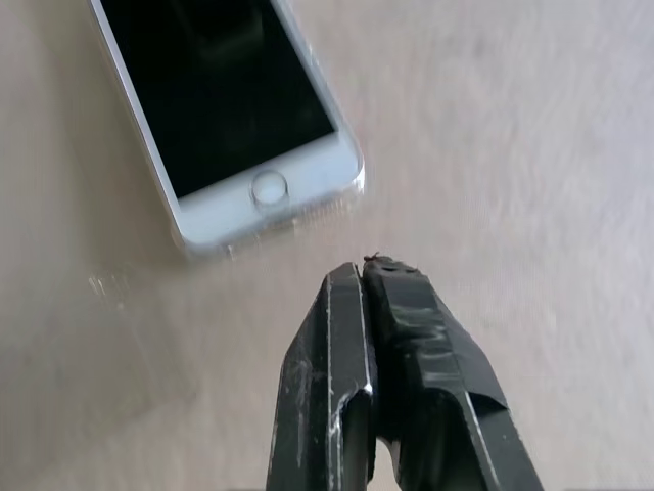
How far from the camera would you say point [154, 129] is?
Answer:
0.117m
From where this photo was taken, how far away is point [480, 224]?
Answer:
0.127m
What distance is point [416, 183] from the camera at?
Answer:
0.128m
